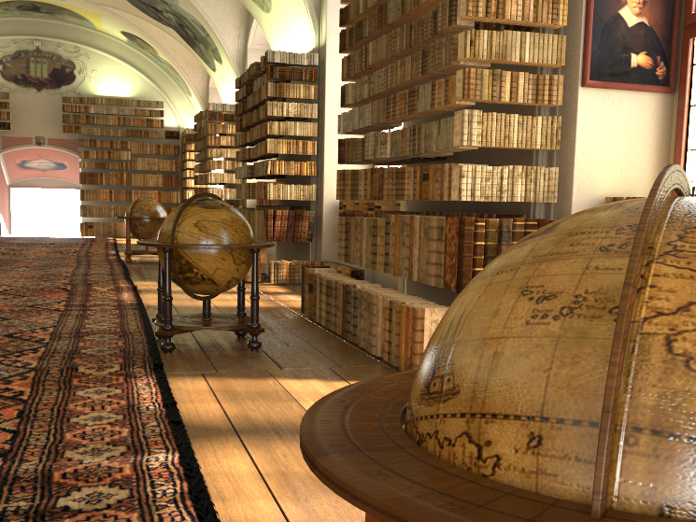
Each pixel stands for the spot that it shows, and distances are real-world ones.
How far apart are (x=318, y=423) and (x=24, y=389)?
4.92 meters

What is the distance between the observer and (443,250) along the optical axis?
6.79m

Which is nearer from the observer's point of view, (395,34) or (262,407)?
(262,407)

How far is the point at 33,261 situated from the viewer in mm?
17269

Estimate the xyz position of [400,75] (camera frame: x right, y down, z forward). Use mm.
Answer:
(482, -1702, 7734)

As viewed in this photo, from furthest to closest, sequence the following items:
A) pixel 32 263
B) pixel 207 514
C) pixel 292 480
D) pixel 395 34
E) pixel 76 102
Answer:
pixel 76 102
pixel 32 263
pixel 395 34
pixel 292 480
pixel 207 514

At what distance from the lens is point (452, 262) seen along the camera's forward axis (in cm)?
652

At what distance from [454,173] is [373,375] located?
1727mm

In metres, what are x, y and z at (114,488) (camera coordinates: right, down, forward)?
(-1.09, 1.06, 3.81)

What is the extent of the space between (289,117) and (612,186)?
8148mm

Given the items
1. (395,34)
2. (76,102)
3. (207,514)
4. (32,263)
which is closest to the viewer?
(207,514)

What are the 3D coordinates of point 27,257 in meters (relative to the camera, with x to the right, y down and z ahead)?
(-7.14, -0.07, 18.63)

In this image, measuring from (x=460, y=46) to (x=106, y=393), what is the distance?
144 inches

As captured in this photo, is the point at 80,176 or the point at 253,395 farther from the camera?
the point at 80,176

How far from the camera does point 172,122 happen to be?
30.8 meters

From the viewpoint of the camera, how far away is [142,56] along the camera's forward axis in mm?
30344

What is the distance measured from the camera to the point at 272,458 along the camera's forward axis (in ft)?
14.4

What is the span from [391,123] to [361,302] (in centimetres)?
193

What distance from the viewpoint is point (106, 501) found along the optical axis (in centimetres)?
363

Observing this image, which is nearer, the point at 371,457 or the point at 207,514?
the point at 371,457

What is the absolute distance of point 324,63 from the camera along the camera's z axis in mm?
14122

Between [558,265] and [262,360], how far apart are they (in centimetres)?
606

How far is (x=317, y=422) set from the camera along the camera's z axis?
1.43 meters
